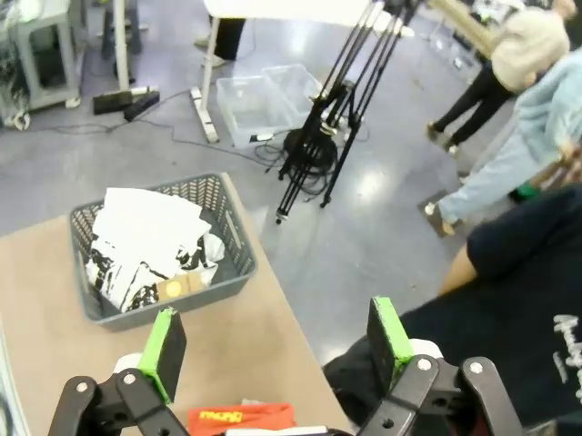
Measured from the camera, point (492, 214) is 2.36 meters away.
From the lens, point (372, 376) is about 0.73 meters away.
The camera is separated from point (140, 34) by 2.37 meters.
Seen from the camera, point (413, 25) lies at a depth of 4.12 meters.
Point (135, 404) sits 0.08 meters from the camera.
A string stretched from point (523, 138) to point (140, 34) would measure 2.98 meters.
Weighing point (523, 138) against point (171, 164) for camera distance, the nearer is point (523, 138).
